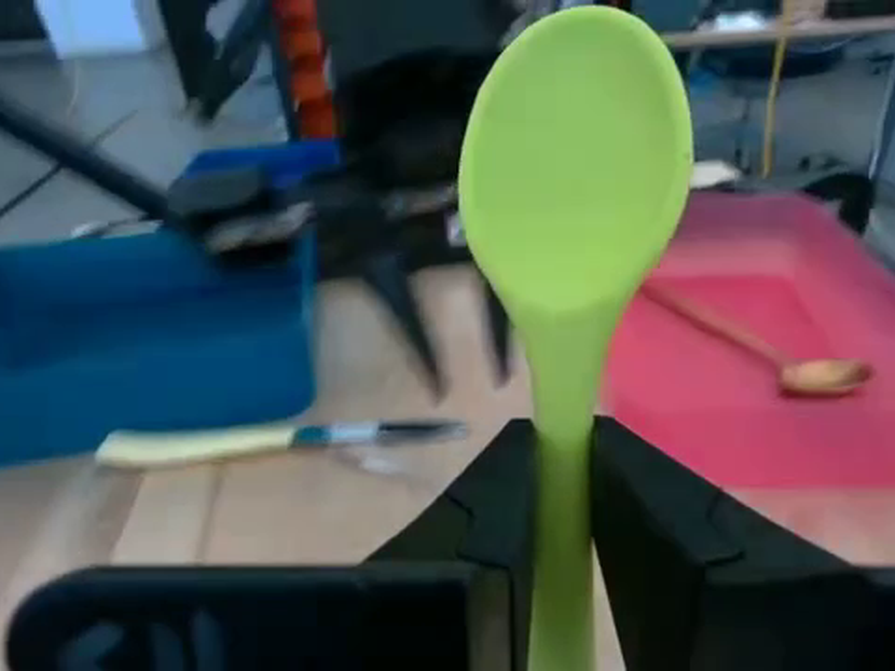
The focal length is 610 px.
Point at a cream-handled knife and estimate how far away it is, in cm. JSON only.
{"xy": [254, 442], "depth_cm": 35.8}
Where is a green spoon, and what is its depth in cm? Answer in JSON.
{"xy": [575, 168], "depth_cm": 8.4}
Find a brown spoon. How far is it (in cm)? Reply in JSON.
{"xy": [761, 351], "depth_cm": 42.0}
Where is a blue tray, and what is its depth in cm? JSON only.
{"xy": [86, 345], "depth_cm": 46.3}
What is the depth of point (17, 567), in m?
0.303
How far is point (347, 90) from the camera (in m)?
0.218
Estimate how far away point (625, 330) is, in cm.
45.2
